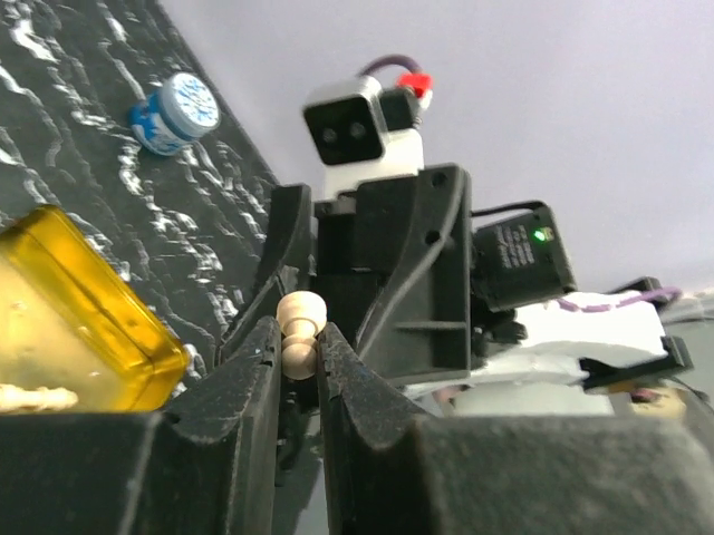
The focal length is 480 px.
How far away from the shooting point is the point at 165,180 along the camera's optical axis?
0.51 meters

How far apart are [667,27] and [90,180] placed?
0.63 meters

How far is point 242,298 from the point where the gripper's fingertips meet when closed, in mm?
430

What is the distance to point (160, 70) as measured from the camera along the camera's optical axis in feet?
1.83

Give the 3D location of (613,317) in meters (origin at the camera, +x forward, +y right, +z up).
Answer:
(0.455, 0.228, -0.045)

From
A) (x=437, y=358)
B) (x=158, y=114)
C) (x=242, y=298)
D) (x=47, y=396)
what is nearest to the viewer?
(x=437, y=358)

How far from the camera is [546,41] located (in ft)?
1.93

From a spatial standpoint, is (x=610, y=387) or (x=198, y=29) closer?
(x=610, y=387)

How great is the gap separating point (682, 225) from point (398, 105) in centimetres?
59.2

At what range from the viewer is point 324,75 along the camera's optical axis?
645 millimetres

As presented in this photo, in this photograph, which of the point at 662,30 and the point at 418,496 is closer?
the point at 418,496

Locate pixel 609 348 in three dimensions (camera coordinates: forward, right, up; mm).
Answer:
(458, 226, -73)

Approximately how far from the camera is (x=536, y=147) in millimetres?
659

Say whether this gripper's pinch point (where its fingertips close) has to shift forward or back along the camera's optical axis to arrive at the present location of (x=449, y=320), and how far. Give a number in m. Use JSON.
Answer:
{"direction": "forward", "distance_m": 0.080}

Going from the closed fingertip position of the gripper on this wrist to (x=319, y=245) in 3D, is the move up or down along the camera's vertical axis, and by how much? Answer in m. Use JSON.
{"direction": "up", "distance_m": 0.032}

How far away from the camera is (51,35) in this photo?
1.420 ft

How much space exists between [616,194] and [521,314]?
37.3 cm

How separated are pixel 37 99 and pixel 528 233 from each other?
41.7cm

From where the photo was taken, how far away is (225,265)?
55.4 cm

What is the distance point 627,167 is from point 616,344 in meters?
0.31

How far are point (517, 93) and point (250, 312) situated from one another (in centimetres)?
53.6

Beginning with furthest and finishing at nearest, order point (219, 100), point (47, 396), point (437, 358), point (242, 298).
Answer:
point (219, 100) → point (242, 298) → point (47, 396) → point (437, 358)

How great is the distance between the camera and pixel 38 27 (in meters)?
0.42

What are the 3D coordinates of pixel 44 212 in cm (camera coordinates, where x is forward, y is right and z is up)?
(32.6, -22.6, 4.0)

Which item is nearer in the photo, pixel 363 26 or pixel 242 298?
pixel 242 298

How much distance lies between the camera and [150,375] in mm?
400

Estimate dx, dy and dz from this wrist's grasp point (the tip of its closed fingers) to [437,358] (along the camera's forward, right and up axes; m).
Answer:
(0.079, 0.055, -0.023)
